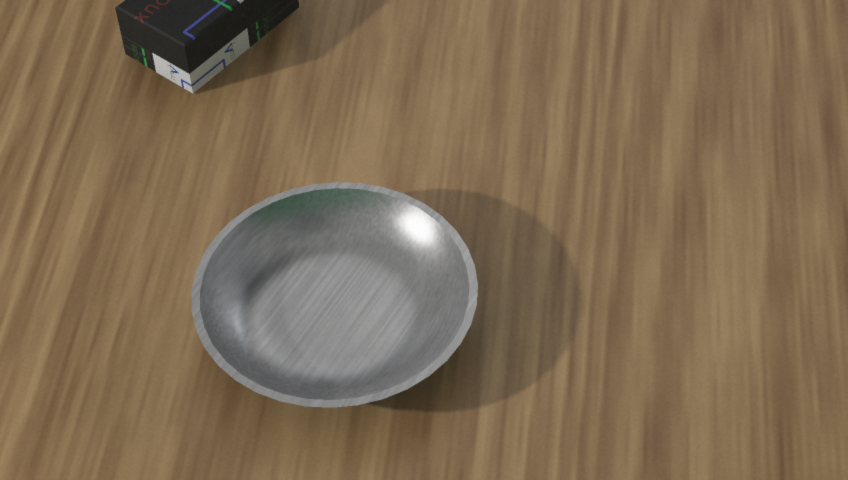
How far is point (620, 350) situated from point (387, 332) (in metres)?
0.082

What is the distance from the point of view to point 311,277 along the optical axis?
0.559m

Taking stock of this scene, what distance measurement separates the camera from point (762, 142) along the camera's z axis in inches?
23.81

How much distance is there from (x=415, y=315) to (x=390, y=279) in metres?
0.019

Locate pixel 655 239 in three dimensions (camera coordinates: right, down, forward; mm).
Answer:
(86, 0, 574)

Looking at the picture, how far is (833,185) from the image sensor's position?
590mm

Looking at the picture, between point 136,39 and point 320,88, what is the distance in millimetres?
78

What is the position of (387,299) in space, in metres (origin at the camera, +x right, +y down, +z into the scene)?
(-0.013, 0.021, 0.552)

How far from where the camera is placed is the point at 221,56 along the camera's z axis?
630 mm

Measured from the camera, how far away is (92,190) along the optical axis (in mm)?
594

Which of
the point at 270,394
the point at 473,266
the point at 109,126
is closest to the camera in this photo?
the point at 270,394

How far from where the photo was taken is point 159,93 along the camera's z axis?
628mm

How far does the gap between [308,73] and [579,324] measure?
16.6cm

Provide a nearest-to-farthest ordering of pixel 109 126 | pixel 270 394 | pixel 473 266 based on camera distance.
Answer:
pixel 270 394 → pixel 473 266 → pixel 109 126

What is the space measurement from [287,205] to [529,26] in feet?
0.488

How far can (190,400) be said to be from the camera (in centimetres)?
53.0

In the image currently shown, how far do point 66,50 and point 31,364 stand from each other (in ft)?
0.532

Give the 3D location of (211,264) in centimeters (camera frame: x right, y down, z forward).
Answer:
(-7.6, 0.9, 54.7)

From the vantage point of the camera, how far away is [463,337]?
1.716 ft

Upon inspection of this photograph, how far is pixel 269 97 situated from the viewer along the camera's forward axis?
62.5 cm

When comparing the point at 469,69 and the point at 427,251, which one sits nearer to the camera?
the point at 427,251

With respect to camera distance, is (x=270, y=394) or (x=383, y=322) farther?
(x=383, y=322)

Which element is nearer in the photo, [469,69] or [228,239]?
[228,239]
